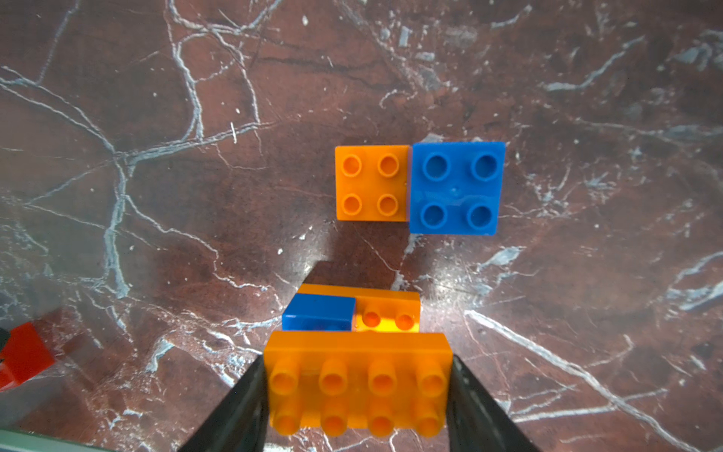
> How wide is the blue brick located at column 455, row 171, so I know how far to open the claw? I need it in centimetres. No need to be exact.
3 centimetres.
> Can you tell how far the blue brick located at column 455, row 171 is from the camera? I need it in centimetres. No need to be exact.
9 centimetres.
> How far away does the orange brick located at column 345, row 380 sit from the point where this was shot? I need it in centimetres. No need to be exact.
8 centimetres.
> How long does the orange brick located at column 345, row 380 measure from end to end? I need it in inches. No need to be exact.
2 inches.
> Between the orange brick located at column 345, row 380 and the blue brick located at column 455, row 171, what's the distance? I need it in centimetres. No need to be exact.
8 centimetres.
